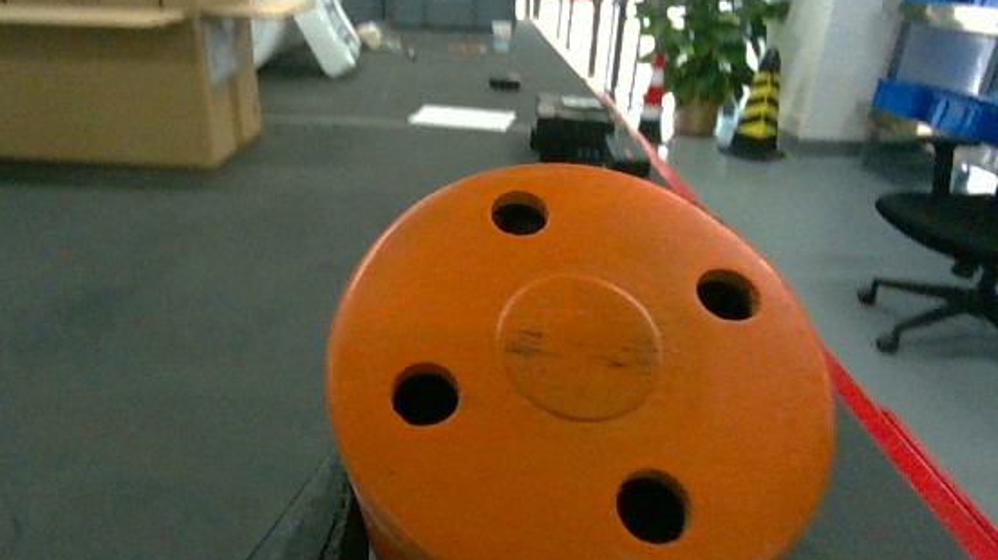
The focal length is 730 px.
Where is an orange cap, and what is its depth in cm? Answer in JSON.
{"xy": [583, 425], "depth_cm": 6.5}
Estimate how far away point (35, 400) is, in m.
0.620
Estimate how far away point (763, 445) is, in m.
0.066
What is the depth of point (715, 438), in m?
0.065
